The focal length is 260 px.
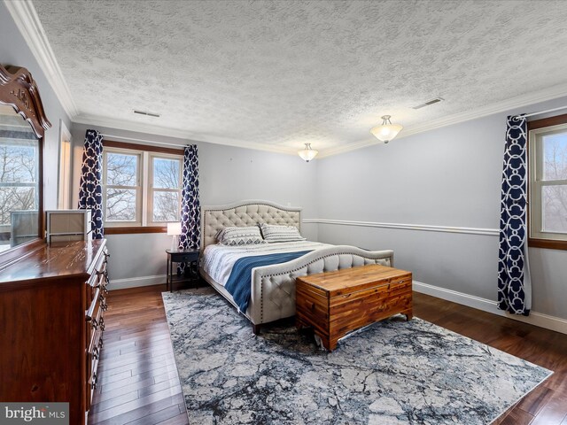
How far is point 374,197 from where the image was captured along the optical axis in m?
4.72

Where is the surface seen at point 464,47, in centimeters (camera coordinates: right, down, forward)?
(147, -134, 208)

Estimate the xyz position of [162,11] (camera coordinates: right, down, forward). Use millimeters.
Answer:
(-815, -1352, 1728)

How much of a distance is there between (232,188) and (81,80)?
2.67 m

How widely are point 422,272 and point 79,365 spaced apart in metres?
4.20

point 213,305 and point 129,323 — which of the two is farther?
point 213,305

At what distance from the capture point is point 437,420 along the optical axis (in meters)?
1.59

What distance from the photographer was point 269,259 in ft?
9.98

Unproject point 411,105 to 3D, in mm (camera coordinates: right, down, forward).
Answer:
(1626, -1356, 3258)

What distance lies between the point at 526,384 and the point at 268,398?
1.94 meters

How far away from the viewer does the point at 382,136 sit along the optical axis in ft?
11.3

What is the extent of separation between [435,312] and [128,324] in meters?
3.69

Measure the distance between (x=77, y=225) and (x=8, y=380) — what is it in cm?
151

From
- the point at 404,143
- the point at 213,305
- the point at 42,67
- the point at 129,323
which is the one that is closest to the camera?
the point at 42,67

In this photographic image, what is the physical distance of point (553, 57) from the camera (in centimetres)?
224

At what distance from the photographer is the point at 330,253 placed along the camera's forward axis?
3.07 m

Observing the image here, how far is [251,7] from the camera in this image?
1683 mm

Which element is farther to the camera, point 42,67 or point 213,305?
point 213,305

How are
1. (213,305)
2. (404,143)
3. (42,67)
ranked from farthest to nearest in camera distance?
(404,143), (213,305), (42,67)

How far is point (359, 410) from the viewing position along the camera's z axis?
1.66 m

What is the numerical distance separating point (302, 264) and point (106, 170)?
338 cm

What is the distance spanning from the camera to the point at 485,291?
3.33 meters

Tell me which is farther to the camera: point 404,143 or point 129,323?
point 404,143
